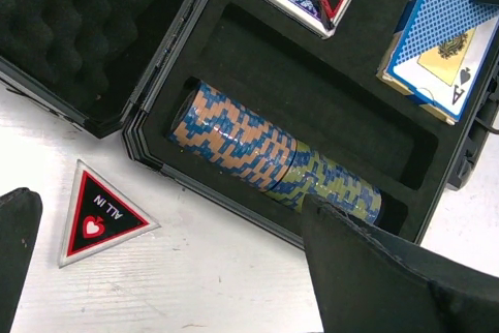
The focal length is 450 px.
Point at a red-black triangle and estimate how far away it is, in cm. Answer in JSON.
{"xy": [107, 219], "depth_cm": 29.9}
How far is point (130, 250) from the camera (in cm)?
30.7
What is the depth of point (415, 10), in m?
0.296
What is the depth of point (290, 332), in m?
0.337
